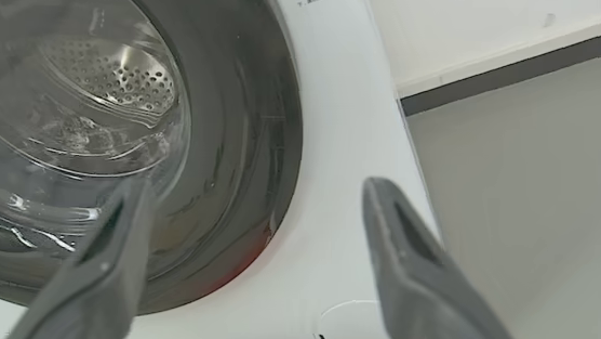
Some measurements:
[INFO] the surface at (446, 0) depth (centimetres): 101.9
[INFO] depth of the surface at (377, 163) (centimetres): 50.3
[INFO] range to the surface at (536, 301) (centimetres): 71.2
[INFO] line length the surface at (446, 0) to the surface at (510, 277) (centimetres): 53.2
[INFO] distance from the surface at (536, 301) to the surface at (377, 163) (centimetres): 35.6
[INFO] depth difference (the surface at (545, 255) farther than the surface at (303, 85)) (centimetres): 30.4
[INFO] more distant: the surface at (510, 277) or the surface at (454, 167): surface at (454, 167)
